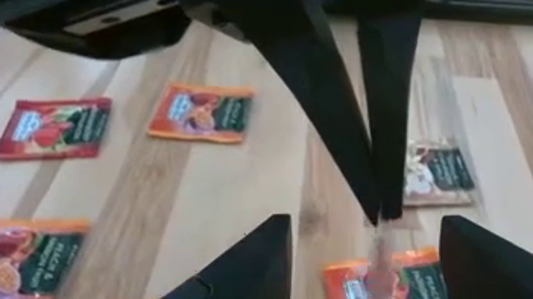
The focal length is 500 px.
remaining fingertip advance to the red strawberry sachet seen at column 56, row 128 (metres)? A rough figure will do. 0.27 metres
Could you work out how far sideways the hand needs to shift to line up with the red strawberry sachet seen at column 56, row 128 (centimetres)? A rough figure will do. left: 22 centimetres
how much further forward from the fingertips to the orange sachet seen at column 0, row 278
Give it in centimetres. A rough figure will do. 15 centimetres
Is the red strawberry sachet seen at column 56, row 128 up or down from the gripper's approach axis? down
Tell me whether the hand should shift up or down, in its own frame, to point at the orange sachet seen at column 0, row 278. down
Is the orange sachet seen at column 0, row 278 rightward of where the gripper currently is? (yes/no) no
